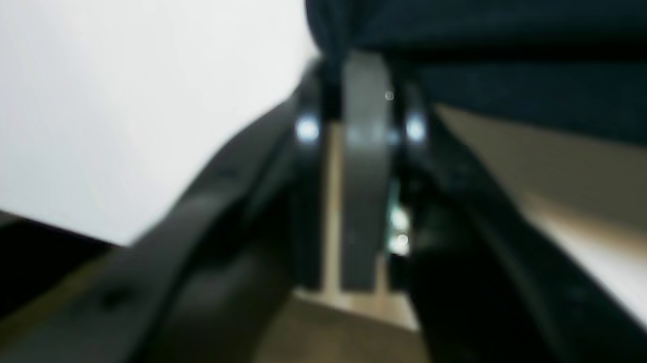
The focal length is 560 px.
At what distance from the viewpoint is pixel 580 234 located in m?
0.135

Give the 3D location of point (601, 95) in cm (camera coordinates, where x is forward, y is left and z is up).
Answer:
(12.1, -6.2, 1.9)

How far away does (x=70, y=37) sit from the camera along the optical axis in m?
0.158

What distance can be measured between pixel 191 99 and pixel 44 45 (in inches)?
1.91

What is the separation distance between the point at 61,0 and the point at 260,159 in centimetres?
10.3

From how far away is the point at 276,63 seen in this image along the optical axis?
0.141 metres

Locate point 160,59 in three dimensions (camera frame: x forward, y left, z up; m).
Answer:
(0.151, 0.044, 0.034)

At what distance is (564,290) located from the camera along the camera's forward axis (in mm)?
64

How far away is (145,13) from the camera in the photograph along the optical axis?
0.148 meters

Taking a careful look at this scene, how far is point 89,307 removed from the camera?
2.48 inches

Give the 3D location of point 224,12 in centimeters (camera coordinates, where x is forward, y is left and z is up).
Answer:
(14.1, 2.5, 4.4)

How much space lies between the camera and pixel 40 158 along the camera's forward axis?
17.5cm

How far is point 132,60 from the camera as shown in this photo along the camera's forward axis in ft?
0.506

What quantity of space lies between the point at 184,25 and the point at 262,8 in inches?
0.90

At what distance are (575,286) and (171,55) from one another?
0.392ft

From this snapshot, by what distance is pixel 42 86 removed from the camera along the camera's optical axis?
0.167 m
